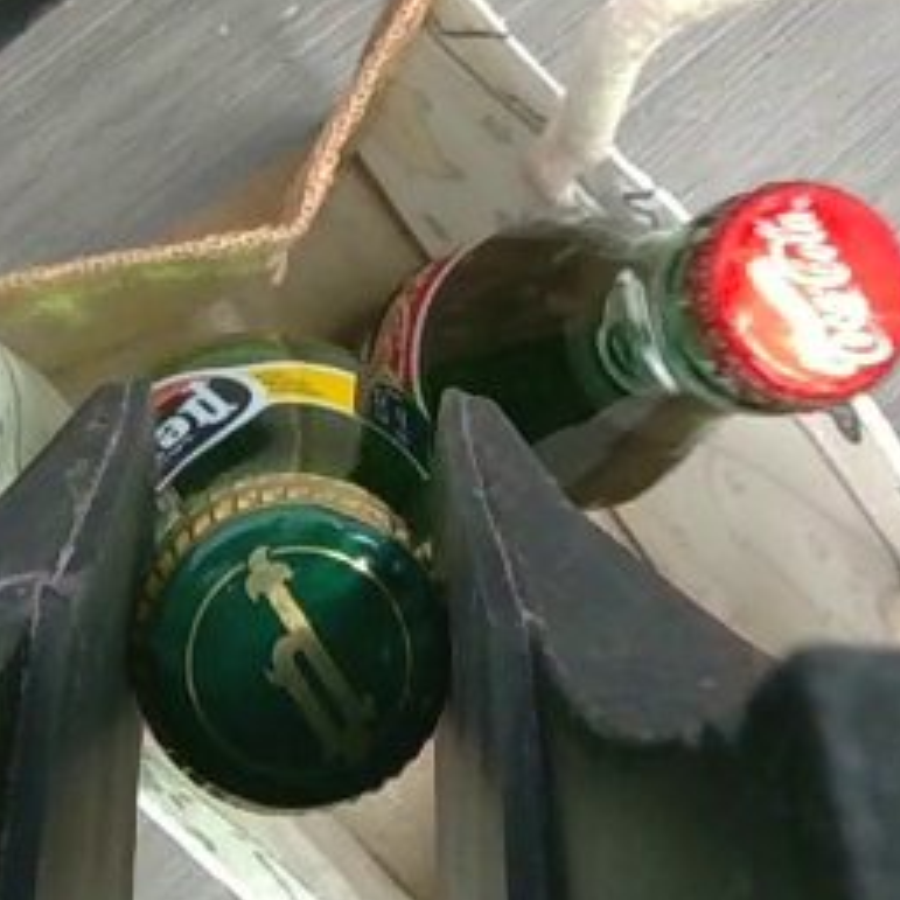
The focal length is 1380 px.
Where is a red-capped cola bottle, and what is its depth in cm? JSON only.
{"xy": [611, 334], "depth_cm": 19.3}
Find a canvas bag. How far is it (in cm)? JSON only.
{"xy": [800, 523], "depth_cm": 30.3}
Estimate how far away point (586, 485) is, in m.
0.233
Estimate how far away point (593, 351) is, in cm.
20.1
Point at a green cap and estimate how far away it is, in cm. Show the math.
Pixel: (292, 646)
Opposite edges: (290, 474), (290, 807)
Size in the image = 807 - 474 = 333 px
Real size ≈ 2.6 cm
Distance from the camera = focal length * real size / size in the image = 1380 * 2.6 / 333 = 10.8 cm
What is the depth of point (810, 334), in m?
0.159
